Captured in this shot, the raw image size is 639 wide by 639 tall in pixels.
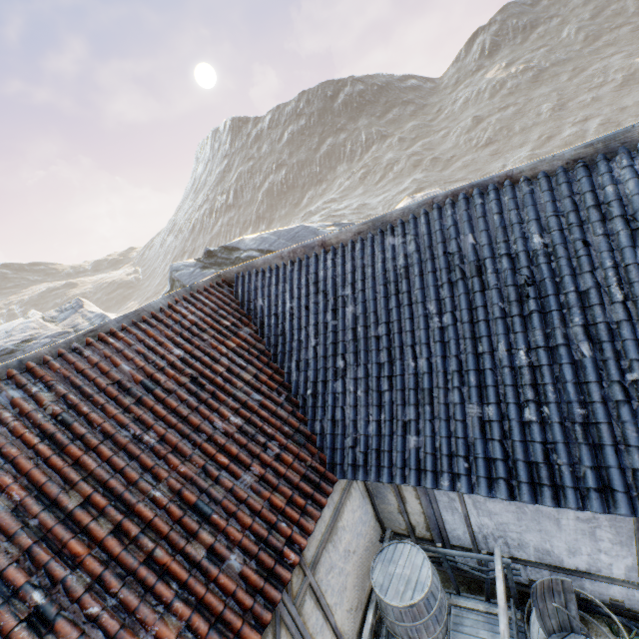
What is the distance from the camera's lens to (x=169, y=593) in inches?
118

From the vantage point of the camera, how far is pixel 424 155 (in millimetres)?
60438

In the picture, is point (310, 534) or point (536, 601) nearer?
point (310, 534)

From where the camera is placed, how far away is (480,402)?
381 cm

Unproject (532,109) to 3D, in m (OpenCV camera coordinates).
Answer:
(35.80, -35.30, 53.66)

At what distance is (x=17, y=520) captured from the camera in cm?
304

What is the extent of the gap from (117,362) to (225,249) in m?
19.8

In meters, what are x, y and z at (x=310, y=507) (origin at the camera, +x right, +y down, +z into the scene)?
(-0.12, 2.39, 4.05)

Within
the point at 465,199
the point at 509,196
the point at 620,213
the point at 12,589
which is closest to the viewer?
the point at 12,589

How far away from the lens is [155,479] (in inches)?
147

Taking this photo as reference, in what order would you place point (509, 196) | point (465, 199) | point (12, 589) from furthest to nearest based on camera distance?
point (465, 199)
point (509, 196)
point (12, 589)

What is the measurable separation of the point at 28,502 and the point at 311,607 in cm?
334

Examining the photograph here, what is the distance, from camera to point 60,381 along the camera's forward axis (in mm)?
4211

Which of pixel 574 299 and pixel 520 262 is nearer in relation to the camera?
pixel 574 299

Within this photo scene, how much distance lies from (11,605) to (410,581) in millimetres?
4557

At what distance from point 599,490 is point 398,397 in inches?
83.8

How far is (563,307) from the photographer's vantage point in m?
3.62

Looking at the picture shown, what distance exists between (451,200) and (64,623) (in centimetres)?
618

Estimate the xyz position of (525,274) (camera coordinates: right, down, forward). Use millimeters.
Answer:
(2497, -550, 3869)

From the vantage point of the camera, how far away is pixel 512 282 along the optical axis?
3.93m

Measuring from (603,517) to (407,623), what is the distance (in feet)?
9.58

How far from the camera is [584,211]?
147 inches
